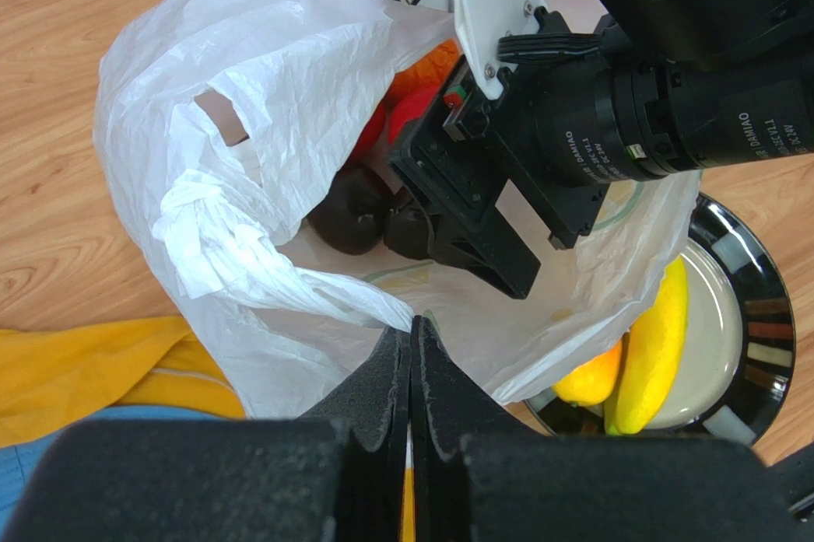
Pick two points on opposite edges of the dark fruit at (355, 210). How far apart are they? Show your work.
True size ~ 6.0 cm
Opposite edges: (331, 246), (379, 176)
Apparent size = sqrt((379 - 331)**2 + (246 - 176)**2) = 85 px
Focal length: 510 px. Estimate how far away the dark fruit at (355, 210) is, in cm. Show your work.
Depth = focal length * true size / apparent size = 510 * 6.0 / 85 = 36.0 cm
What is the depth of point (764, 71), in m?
0.139
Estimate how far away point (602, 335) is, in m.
0.227
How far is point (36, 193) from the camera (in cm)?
39.8
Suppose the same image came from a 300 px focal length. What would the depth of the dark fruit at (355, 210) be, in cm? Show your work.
Depth = focal length * true size / apparent size = 300 * 6.0 / 85 = 21.2 cm
